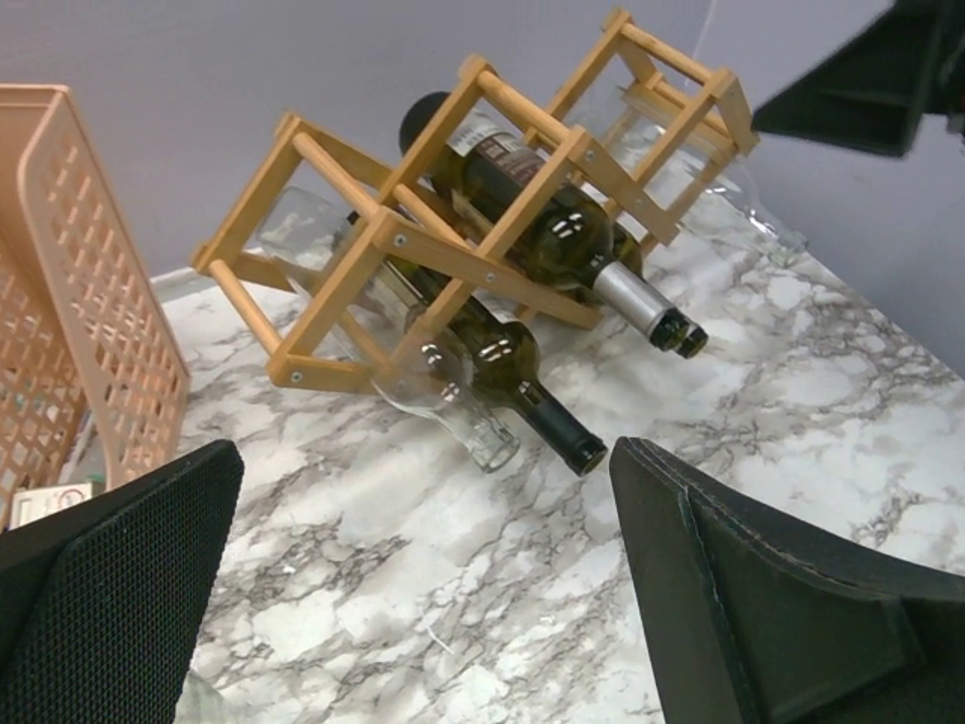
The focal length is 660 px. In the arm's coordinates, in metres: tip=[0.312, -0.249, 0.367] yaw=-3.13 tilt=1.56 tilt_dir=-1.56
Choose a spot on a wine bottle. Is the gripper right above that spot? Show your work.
Wine bottle: pixel (484, 166)
Going straight down, the gripper lands: below the image
Gap right in the image ≈ 0.041 m
Gap up in the image ≈ 0.356 m
Image right, in the arm's axes = (cos(yaw), sin(yaw)) = (cos(-3.13), sin(-3.13)) = (-1.000, -0.012)
Image up, in the arm's axes = (-sin(yaw), cos(yaw)) = (0.012, -1.000)
Move = gap right × image right + gap up × image up = 0.041 × (-1.000, -0.012) + 0.356 × (0.012, -1.000) = (-0.037, -0.356) m
Target = tip + move = (0.312, -0.249) + (-0.037, -0.356) = (0.275, -0.605) m
Distance to move = √((-0.037)² + (-0.356)²) = 0.358 m
Lined up (within 0.02 m)? 0.358 ≥ 0.02, so no
